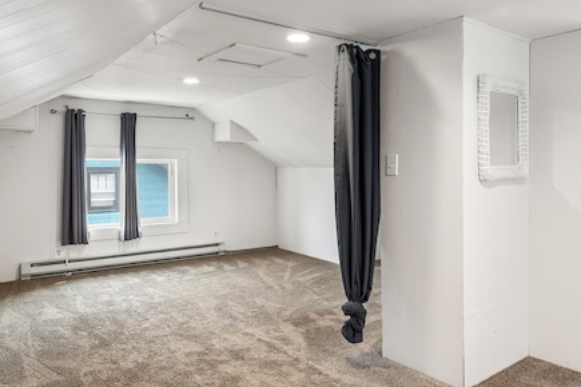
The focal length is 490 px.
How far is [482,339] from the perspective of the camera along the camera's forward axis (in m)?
2.75

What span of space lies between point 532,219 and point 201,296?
311 centimetres

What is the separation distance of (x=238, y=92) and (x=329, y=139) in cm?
111

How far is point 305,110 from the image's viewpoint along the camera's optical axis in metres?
5.04

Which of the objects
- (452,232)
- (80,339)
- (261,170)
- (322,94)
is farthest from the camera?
(261,170)

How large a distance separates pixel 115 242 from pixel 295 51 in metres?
3.91

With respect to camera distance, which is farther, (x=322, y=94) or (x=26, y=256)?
(x=26, y=256)

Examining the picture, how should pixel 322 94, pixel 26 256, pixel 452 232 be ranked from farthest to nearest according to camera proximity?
pixel 26 256, pixel 322 94, pixel 452 232

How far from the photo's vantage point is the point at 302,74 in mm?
4263

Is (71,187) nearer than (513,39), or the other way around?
(513,39)

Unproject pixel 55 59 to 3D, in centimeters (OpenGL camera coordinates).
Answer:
(-97, 56, -212)

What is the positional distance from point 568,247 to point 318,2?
2.07 meters

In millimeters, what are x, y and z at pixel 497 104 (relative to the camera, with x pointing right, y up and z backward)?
(1248, 535, -2838)

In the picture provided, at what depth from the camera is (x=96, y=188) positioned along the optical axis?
20.7 feet

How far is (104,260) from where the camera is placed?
6.18 metres

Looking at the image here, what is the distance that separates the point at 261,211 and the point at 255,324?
139 inches

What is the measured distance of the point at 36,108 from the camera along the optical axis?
524 centimetres

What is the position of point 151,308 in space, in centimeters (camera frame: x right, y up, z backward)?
(-122, -103, -445)

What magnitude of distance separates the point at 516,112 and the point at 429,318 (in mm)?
1382

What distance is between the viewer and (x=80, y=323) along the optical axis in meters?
4.10

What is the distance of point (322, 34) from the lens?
2.97 meters

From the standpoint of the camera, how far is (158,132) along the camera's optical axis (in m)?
6.51

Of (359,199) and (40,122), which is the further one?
(40,122)
